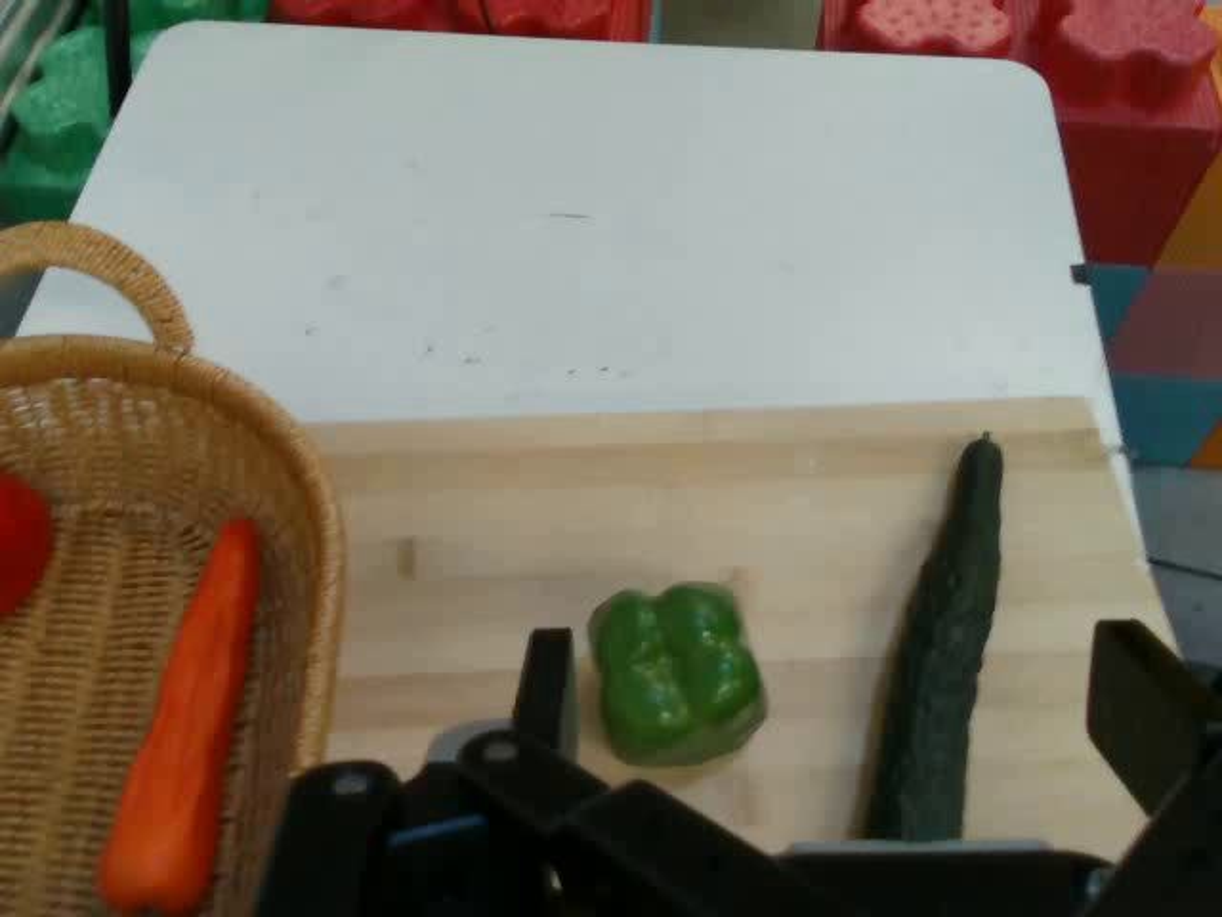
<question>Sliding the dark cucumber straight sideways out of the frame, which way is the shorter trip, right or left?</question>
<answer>right</answer>
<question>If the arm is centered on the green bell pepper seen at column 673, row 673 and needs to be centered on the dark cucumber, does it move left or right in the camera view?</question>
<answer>right</answer>
